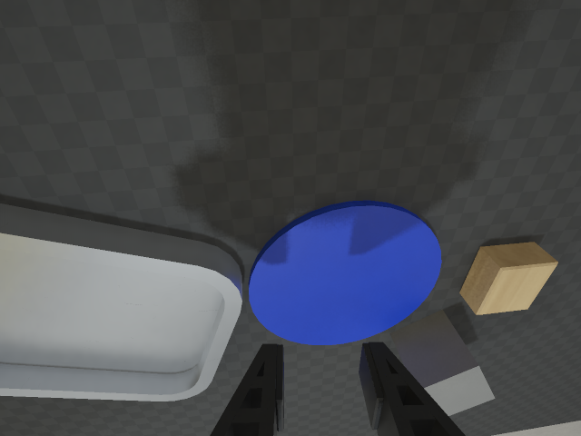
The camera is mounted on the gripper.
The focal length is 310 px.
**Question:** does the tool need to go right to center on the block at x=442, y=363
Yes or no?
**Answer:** yes

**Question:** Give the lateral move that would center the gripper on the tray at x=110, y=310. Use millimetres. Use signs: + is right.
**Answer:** -89

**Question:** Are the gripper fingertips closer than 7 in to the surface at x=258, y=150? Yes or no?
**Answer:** yes

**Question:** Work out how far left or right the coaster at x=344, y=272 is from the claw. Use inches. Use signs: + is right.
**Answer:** +0.6

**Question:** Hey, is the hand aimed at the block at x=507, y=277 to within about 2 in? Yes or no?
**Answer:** no

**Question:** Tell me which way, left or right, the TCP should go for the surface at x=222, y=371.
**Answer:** left

